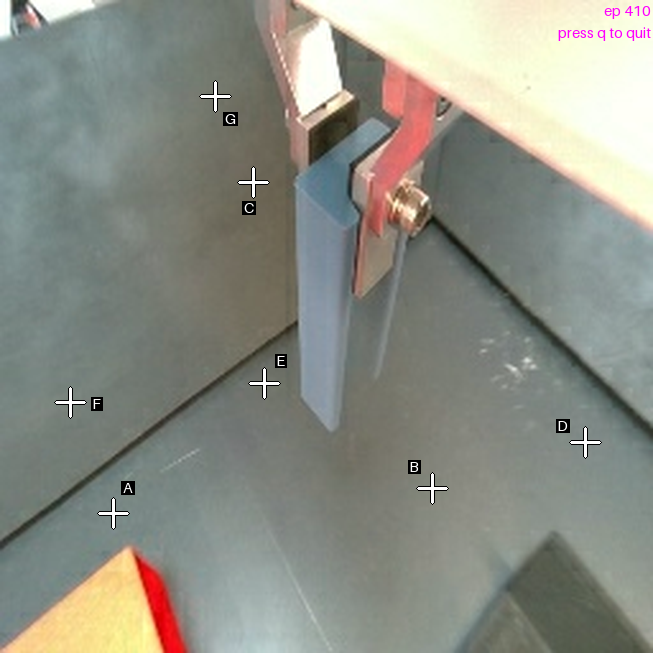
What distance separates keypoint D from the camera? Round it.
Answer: About 12 inches.
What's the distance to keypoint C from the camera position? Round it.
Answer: Its depth is about 12 inches.
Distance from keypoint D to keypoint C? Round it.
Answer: Looks like 11 inches.
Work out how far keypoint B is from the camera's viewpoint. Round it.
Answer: 11 inches, roughly.
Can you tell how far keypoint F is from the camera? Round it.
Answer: Somewhere near 11 inches.
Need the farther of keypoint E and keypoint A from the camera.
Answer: Keypoint E is the more distant one.
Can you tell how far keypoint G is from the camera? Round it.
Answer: It's 12 inches away.
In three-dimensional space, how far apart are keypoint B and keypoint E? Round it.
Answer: Estimated: 5 inches.
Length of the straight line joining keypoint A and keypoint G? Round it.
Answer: Somewhere around 9 inches.
